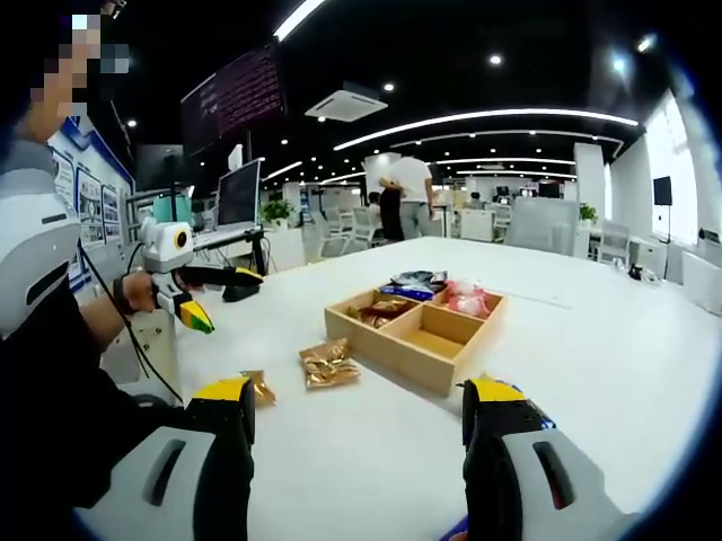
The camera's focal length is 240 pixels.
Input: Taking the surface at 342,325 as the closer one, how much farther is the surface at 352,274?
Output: About 34.5 centimeters.
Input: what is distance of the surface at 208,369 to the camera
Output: About 26.4 centimeters.
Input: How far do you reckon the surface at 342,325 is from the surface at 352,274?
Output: About 35.1 centimeters.
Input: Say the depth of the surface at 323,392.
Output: About 23.5 centimeters.
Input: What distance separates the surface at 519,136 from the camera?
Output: About 384.9 centimeters.
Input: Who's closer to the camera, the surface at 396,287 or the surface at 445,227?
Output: The surface at 396,287.
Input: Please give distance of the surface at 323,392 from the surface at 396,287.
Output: About 20.5 centimeters.
